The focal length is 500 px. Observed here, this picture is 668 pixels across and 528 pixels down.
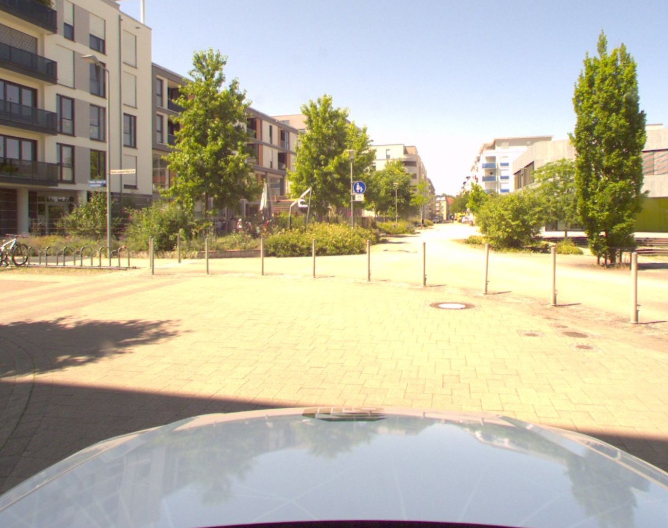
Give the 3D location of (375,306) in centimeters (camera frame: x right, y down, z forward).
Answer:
(70, 69, 866)

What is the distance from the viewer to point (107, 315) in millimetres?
8392

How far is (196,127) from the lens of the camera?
2159cm

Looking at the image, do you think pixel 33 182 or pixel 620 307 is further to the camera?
pixel 33 182

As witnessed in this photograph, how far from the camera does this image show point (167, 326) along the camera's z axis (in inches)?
292

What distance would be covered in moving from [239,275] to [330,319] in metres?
6.11

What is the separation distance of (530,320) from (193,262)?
12.0m

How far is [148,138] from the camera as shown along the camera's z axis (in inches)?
1408

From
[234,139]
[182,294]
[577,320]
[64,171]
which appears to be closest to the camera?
[577,320]

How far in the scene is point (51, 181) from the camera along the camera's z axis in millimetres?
27297

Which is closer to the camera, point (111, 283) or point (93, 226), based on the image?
point (111, 283)

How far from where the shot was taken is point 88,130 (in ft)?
99.6

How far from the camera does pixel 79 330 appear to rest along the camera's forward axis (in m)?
7.38

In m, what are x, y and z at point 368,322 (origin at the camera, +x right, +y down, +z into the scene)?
(0.51, 0.82, 7.43)

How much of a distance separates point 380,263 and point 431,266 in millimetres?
1682

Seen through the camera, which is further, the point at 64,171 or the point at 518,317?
the point at 64,171

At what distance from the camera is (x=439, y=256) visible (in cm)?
1873

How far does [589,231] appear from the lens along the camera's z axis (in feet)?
48.2

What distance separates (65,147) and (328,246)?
62.3ft

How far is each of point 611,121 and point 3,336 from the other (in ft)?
49.4

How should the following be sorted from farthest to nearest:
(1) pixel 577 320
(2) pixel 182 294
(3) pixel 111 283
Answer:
(3) pixel 111 283
(2) pixel 182 294
(1) pixel 577 320

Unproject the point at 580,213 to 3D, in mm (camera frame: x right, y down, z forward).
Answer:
(7274, -1492, 14601)

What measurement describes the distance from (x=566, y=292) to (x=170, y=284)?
866cm
